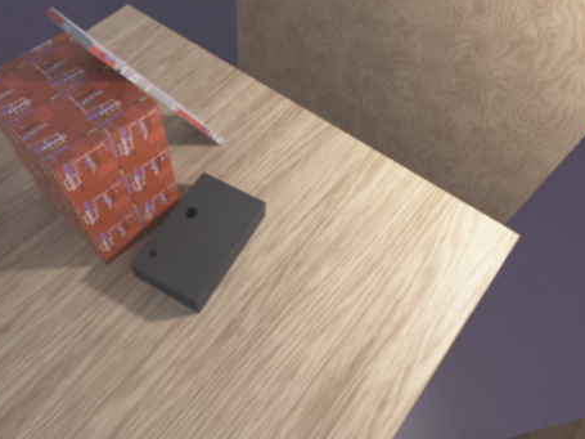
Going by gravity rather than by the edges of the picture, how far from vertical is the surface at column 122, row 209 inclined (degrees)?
0
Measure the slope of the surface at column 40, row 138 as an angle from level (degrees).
0
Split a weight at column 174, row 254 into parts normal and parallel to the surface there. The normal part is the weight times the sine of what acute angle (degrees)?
90
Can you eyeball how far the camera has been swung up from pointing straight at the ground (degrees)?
32
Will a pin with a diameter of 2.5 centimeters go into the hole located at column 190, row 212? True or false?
false
